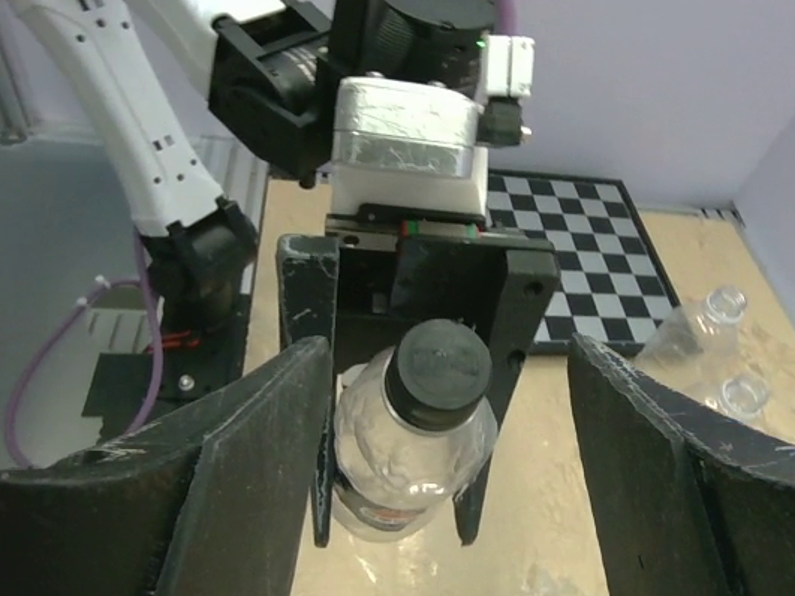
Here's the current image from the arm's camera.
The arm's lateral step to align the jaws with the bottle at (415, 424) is 0.4 inches left.
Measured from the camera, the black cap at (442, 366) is 6.8 inches away.
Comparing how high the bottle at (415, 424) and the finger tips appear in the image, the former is lower.
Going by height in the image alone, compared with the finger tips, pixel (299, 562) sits lower.
